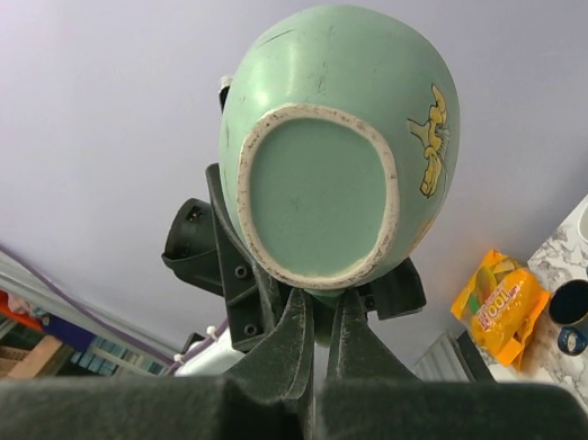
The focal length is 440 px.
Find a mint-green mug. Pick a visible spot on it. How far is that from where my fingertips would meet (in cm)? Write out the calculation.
Where the fingertips would meet: at (330, 298), depth ~ 14.9 cm
Mint-green mug: at (339, 127), depth ~ 9.6 cm
Ahead = object depth - fingertip depth = 9.6 - 14.9 = -5.3 cm
Right of the fingertips ~ 0.4 cm
Down from the fingertips ~ -4.4 cm
Total distance = sqrt(ahead**2 + right**2 + down**2) = sqrt((-5.3)**2 + 0.4**2 + (-4.4)**2) = 6.9 cm
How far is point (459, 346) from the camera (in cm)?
79.8
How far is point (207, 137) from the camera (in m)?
0.665
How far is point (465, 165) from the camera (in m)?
0.716
